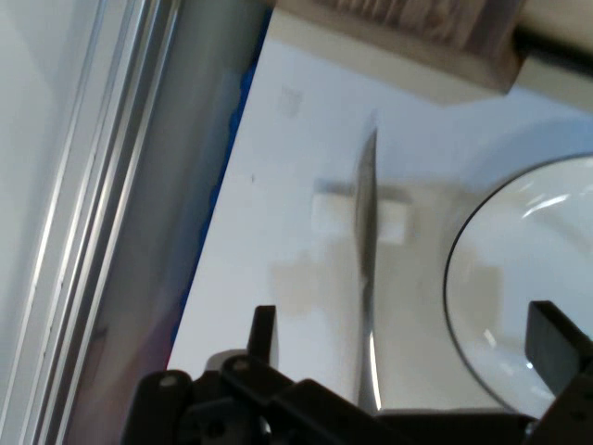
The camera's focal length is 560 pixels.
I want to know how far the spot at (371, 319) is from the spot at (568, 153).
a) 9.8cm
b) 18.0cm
b) 18.0cm
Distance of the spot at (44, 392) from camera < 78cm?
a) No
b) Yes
b) Yes
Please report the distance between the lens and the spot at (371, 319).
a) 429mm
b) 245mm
a) 429mm
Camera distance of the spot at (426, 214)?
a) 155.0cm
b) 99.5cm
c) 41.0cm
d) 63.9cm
c) 41.0cm
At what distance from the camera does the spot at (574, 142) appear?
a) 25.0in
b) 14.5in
b) 14.5in
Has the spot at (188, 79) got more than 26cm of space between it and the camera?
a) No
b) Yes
b) Yes
